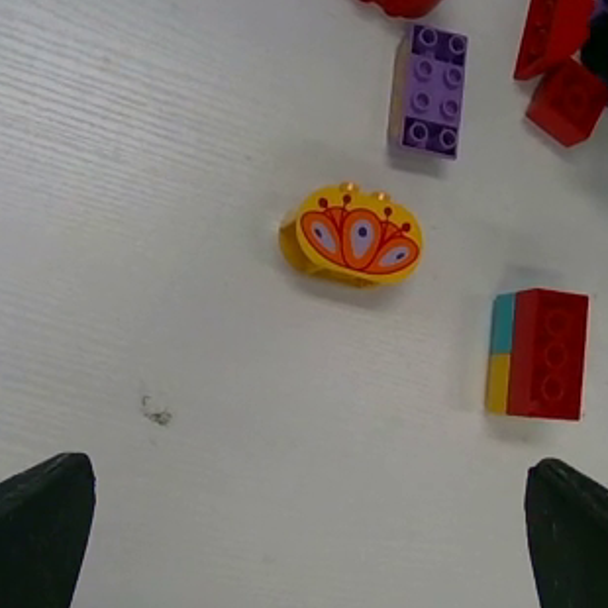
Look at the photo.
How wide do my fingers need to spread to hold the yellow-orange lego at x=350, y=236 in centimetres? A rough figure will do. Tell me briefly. Best guess: 4 cm.
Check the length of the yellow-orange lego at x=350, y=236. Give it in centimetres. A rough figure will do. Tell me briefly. 6 cm end to end.
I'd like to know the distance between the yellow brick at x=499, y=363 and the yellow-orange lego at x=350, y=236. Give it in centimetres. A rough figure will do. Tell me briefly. Approximately 11 cm.
